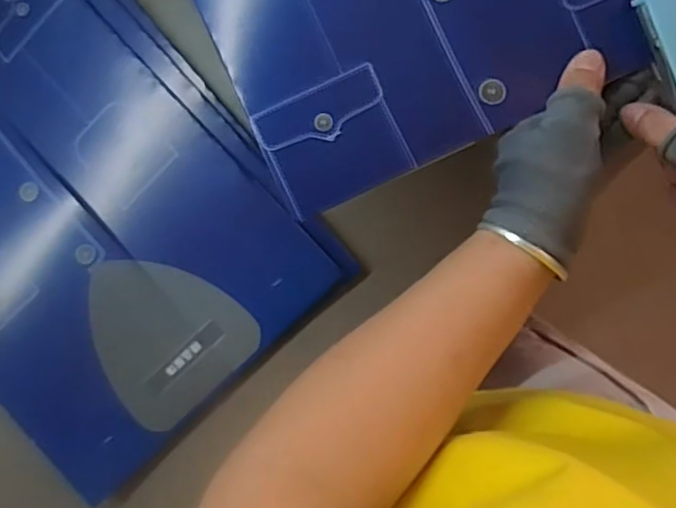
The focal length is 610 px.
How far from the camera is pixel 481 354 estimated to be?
1.131 ft

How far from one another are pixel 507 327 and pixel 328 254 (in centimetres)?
17.5

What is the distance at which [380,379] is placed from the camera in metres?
0.326

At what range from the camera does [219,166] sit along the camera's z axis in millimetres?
484

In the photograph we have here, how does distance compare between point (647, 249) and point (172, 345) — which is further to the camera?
point (647, 249)

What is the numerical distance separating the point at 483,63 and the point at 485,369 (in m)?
0.181

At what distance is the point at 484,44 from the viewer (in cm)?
37.0

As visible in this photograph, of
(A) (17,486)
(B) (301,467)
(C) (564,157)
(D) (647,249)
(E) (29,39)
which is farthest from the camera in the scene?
(D) (647,249)

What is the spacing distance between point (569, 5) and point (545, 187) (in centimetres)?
11.8

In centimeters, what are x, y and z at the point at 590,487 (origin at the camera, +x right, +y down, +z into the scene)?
(9.7, 8.9, 25.1)

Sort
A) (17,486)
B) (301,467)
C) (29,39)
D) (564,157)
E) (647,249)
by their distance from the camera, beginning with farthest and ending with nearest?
(647,249) → (17,486) → (29,39) → (564,157) → (301,467)

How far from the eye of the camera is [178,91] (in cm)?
48.0

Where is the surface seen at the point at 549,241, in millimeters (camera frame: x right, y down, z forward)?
(117, -8, 349)

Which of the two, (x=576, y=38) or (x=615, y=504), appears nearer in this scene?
(x=615, y=504)

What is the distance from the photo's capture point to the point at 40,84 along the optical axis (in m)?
0.480

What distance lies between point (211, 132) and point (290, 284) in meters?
0.139

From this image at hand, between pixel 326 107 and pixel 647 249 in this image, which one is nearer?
pixel 326 107

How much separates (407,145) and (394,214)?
134mm

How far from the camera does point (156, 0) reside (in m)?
0.494

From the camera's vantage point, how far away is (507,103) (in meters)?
0.372

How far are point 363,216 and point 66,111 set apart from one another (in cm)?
26.0

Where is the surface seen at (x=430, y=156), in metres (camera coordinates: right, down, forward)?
(0.055, -0.059, 0.367)

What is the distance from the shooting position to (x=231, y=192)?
19.24 inches
